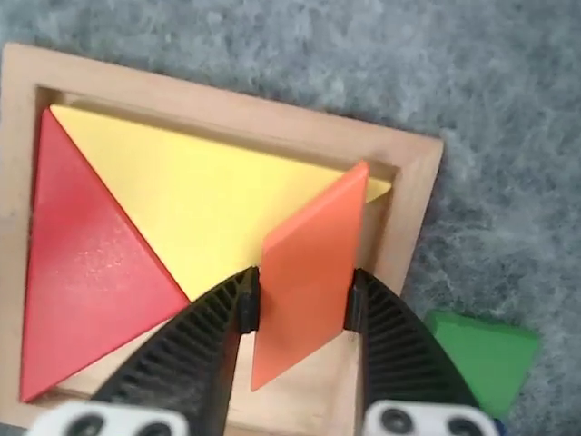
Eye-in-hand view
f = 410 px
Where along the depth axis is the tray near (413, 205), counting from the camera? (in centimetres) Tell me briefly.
Roughly 12.0 cm.
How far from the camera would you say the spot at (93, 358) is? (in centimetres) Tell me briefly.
13.9 cm from the camera.
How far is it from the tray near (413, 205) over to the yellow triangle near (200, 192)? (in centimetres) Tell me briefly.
I get 6.3 cm.
